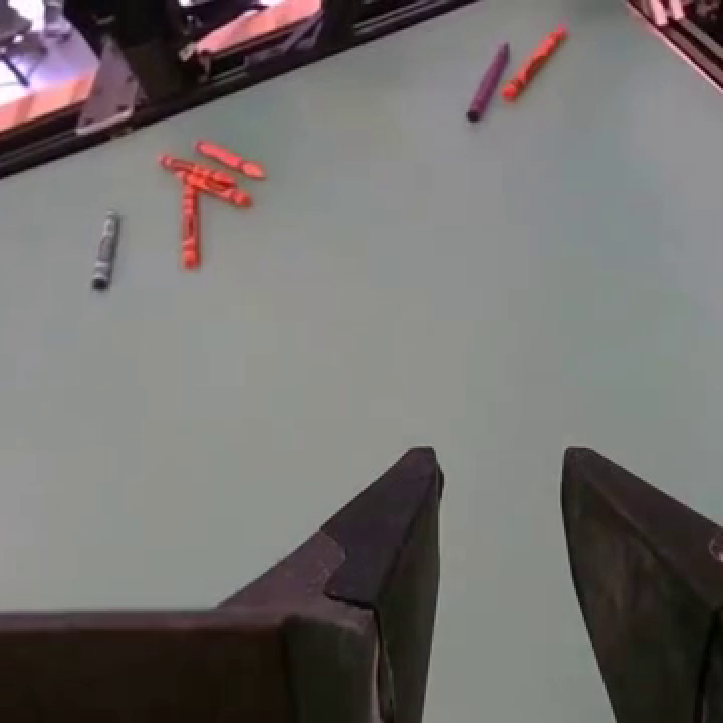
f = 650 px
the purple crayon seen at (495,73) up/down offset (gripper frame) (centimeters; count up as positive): 9.4
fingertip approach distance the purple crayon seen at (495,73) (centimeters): 40.2
